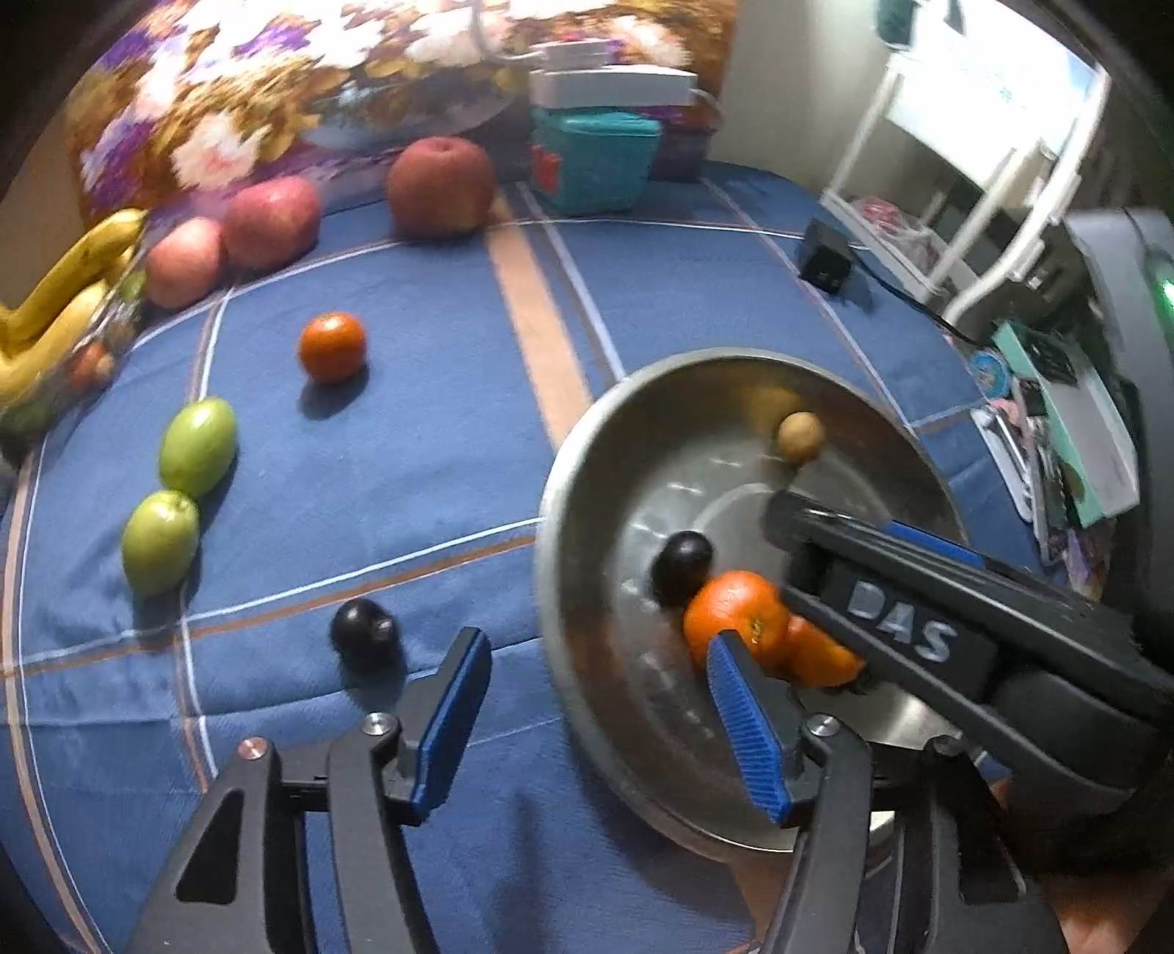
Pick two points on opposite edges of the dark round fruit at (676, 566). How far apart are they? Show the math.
True span ≈ 2.1 cm
Edges: (658, 555), (705, 583)
Span in the image = √((705 - 658)² + (583 - 555)²) = 55 px
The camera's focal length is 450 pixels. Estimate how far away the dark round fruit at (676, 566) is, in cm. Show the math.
Distance = focal length × true span / span in the image = 450 × 2.1 / 55 = 17.2 cm
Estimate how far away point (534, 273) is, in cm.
24.4
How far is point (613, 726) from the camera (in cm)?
13.5
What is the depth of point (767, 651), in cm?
14.9
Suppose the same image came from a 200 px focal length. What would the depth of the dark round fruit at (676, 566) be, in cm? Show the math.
Distance = focal length × true span / span in the image = 200 × 2.1 / 55 = 7.6 cm
